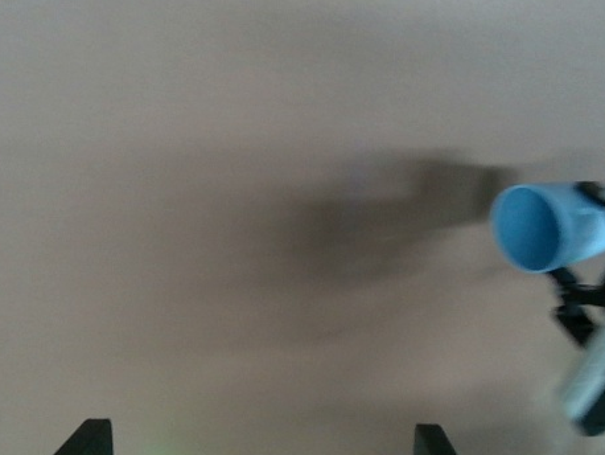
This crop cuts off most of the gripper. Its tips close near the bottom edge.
For the TCP to aim directly at the light-blue cup, the required in-plane correction is 0.231 m to the right and 0.065 m up.
The z-distance from the camera to the light-blue cup is 0.445 m.
